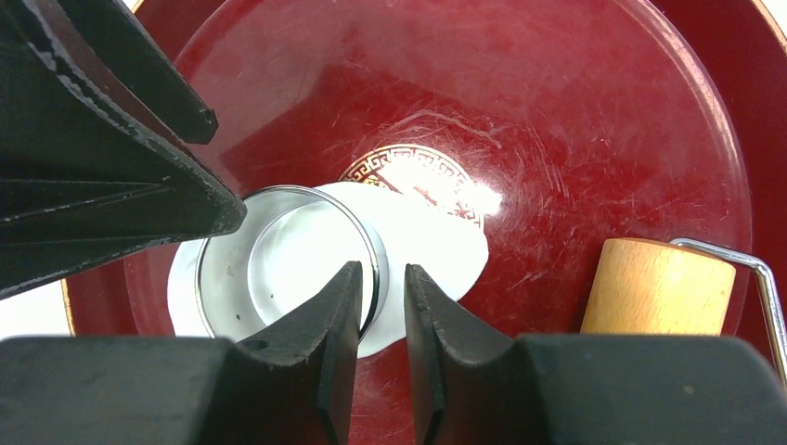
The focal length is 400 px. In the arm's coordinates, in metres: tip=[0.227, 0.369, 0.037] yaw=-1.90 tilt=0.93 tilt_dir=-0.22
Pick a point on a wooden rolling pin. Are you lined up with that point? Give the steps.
Wooden rolling pin: pixel (663, 285)
Spot straight below the gripper: (392, 266)
Error right in the picture ≈ 0.093 m
Error up in the picture ≈ -0.004 m
Picture right, in the arm's axes = (cos(yaw), sin(yaw)) = (cos(-1.90), sin(-1.90)) = (-0.323, -0.946)
Picture up, in the arm's axes = (-sin(yaw), cos(yaw)) = (0.946, -0.323)
Move = error right × picture right + error up × picture up = 0.093 × (-0.323, -0.946) + (-0.004) × (0.946, -0.323) = (-0.034, -0.087) m
New position = tip + move = (0.227, 0.369) + (-0.034, -0.087) = (0.193, 0.282) m
Length of the move = √((-0.034)² + (-0.087)²) = 0.093 m
Lined up (within 0.02 m)? 0.093 ≥ 0.02, so no
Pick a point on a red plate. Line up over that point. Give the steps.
Red plate: pixel (556, 95)
Spot straight below the gripper: (392, 266)
Error right in the picture ≈ 0.072 m
Error up in the picture ≈ 0.075 m
Picture right, in the arm's axes = (cos(yaw), sin(yaw)) = (cos(-1.90), sin(-1.90)) = (-0.323, -0.946)
Picture up, in the arm's axes = (-sin(yaw), cos(yaw)) = (0.946, -0.323)
Move = error right × picture right + error up × picture up = 0.072 × (-0.323, -0.946) + 0.075 × (0.946, -0.323) = (0.048, -0.092) m
New position = tip + move = (0.227, 0.369) + (0.048, -0.092) = (0.275, 0.277) m
Length of the move = √(0.048² + (-0.092)²) = 0.104 m
Lined up to begin with (within 0.02 m)? 0.104 ≥ 0.02, so no
